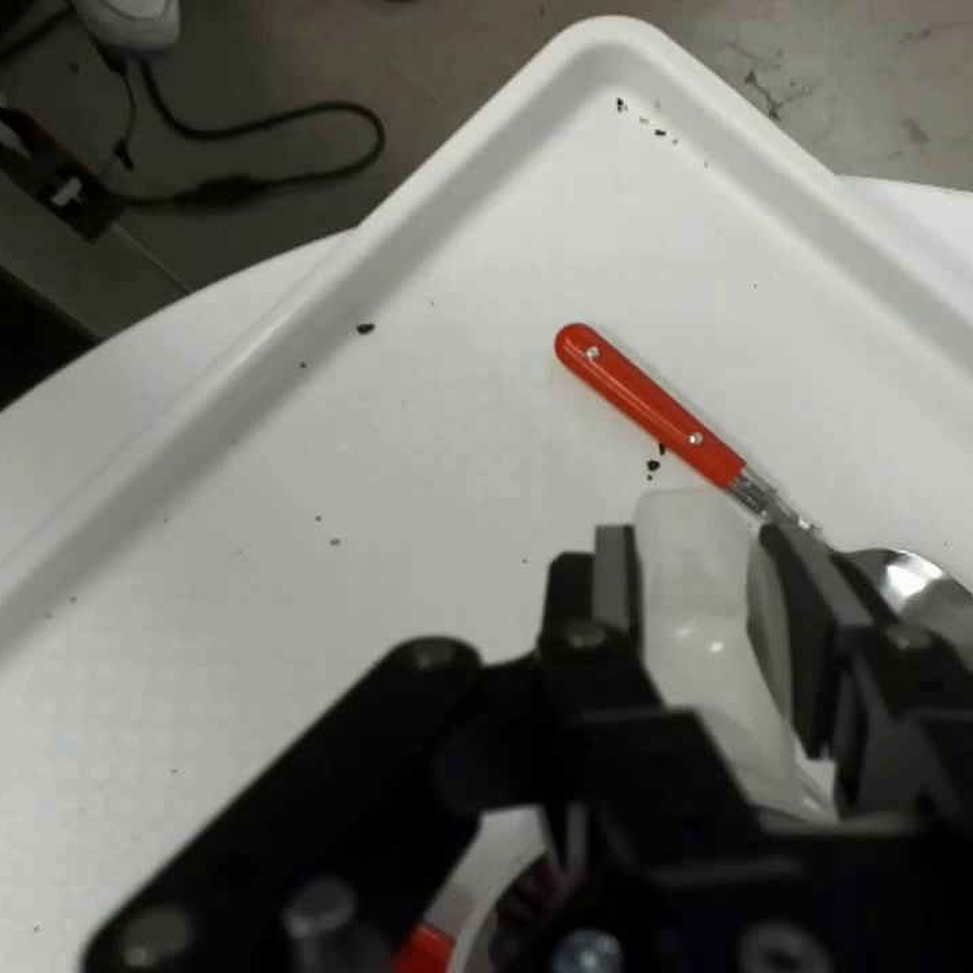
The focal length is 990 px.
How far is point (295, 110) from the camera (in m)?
1.233
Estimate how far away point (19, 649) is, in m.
0.382
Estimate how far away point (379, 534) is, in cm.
37.9
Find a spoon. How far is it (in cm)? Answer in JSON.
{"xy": [926, 596], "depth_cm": 34.2}
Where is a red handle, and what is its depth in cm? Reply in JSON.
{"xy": [591, 356], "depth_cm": 36.8}
